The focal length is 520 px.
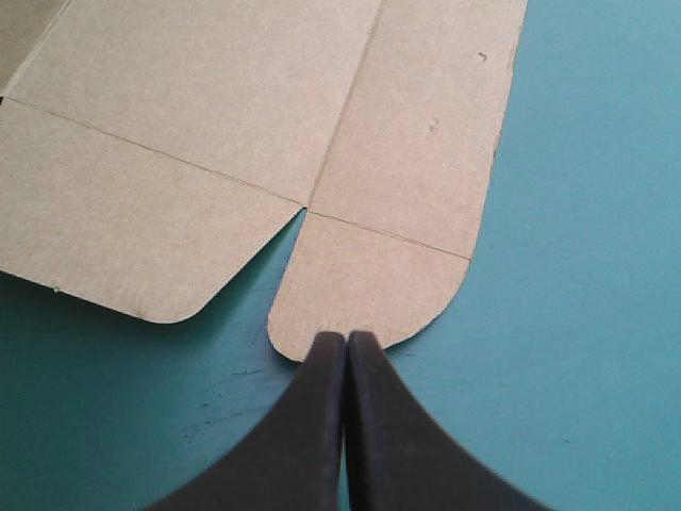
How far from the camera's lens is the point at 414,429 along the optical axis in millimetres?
80

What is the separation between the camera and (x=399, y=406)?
0.087m

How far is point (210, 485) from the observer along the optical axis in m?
0.064

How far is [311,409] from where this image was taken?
85 mm

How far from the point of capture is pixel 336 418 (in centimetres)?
8.5

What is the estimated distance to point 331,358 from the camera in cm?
10.3

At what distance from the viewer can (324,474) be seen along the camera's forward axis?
0.067 meters

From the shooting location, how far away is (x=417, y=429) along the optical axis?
8.0 centimetres

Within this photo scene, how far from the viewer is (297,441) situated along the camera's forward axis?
7.6 centimetres
